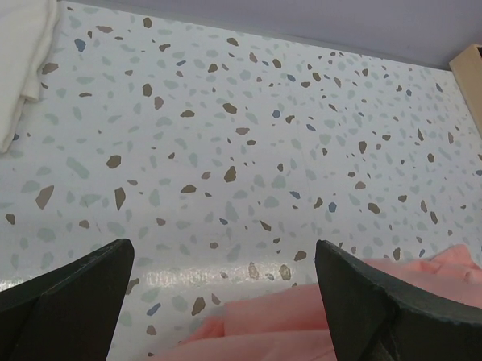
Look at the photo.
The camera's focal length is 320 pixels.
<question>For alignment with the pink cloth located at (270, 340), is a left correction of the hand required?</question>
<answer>No</answer>
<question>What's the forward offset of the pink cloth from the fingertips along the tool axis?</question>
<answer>Close to 1.9 cm.</answer>
